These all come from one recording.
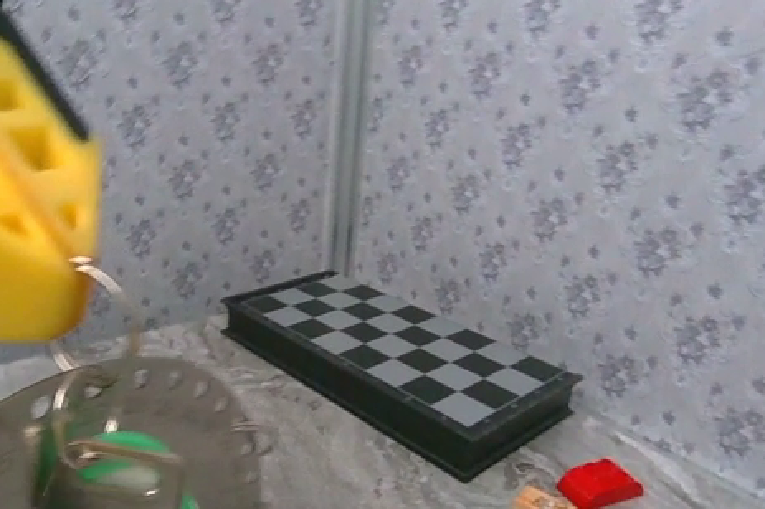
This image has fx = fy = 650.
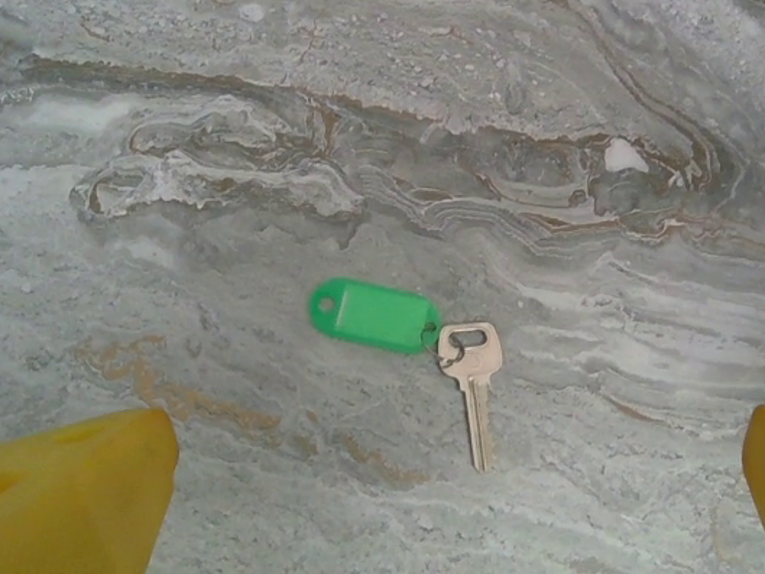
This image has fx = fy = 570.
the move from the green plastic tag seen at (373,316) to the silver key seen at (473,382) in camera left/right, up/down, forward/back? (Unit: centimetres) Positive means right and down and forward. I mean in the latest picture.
3.7, 2.5, 0.0
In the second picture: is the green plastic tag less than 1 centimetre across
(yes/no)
no
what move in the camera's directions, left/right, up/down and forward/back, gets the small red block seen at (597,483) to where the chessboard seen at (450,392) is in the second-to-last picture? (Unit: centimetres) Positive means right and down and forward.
-9.9, -6.8, 7.6
